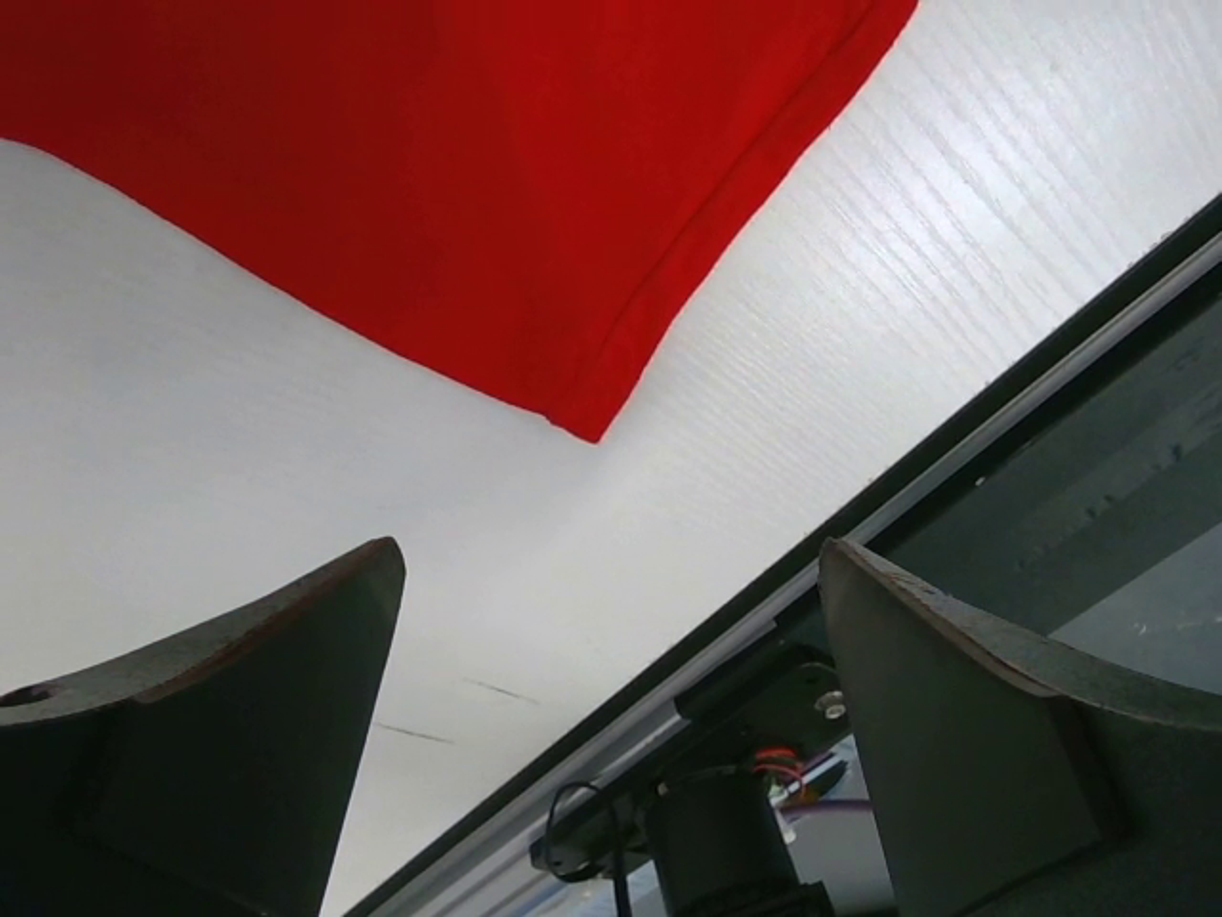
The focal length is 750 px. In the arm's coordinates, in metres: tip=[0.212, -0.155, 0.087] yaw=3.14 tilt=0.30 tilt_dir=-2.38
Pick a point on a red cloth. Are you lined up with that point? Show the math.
Red cloth: pixel (499, 186)
Where the gripper would land: (554, 367)
Gap right in the picture ≈ -0.010 m
Gap up in the picture ≈ 0.050 m
Picture right, in the arm's axes = (cos(yaw), sin(yaw)) = (cos(3.14), sin(3.14)) = (-1.000, 0.002)
Picture up, in the arm's axes = (-sin(yaw), cos(yaw)) = (-0.002, -1.000)
Move = gap right × picture right + gap up × picture up = -0.010 × (-1.000, 0.002) + 0.050 × (-0.002, -1.000) = (0.010, -0.050) m
Target = tip + move = (0.212, -0.155) + (0.010, -0.050) = (0.222, -0.205) m
Distance to move = √(0.010² + (-0.050)²) = 0.051 m
Lined up (within 0.02 m)? 0.051 ≥ 0.02, so no
